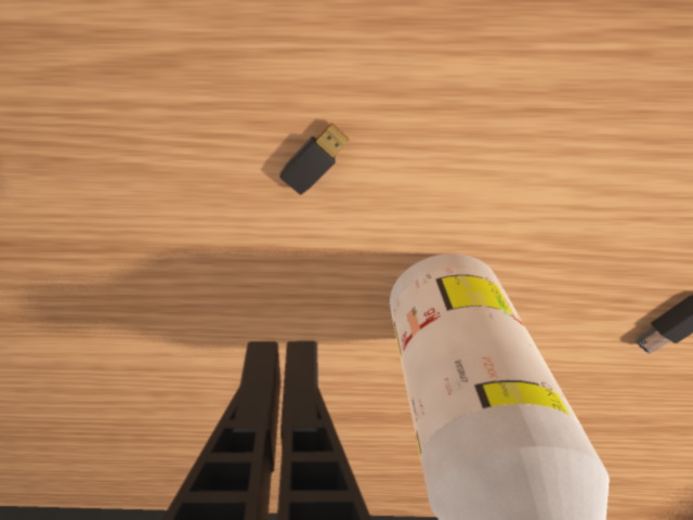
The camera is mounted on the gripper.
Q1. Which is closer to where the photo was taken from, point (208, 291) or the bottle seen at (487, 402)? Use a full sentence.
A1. In the depth comparison of point (208, 291) and the bottle seen at (487, 402), the closer one is the bottle seen at (487, 402).

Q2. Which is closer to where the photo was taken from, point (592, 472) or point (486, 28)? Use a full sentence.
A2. In the depth comparison of point (592, 472) and point (486, 28), the closer one is point (592, 472).

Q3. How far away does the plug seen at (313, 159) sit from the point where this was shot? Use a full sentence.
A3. The depth of the plug seen at (313, 159) is 21.2 centimetres.

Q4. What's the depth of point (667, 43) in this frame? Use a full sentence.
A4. From the viewpoint of this photo, point (667, 43) is 20.1 centimetres away.

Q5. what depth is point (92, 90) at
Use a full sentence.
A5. Measured from the camera, point (92, 90) is 19.5 centimetres away.

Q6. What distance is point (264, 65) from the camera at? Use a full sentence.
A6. In this image, the depth of point (264, 65) is roughly 19.5 centimetres.

